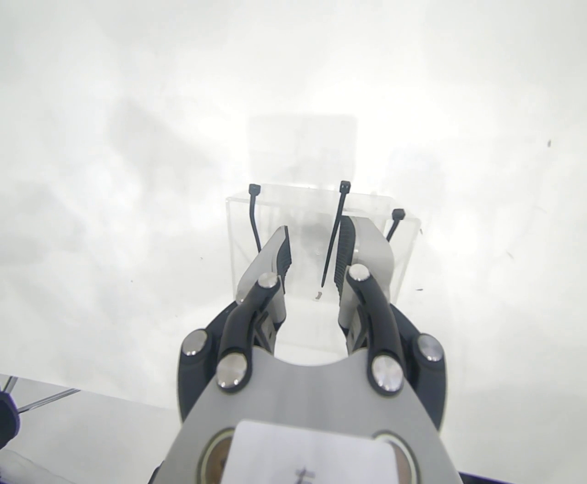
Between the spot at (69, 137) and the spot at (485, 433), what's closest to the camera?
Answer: the spot at (69, 137)
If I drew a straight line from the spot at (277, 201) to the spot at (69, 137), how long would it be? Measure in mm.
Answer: about 155 millimetres
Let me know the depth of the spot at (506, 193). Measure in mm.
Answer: about 124 millimetres
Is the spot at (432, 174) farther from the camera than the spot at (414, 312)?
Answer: no
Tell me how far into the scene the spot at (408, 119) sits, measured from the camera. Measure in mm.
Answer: about 117 millimetres
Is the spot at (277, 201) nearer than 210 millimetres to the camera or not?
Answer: yes
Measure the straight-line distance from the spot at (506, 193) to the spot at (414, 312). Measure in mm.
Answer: about 103 millimetres
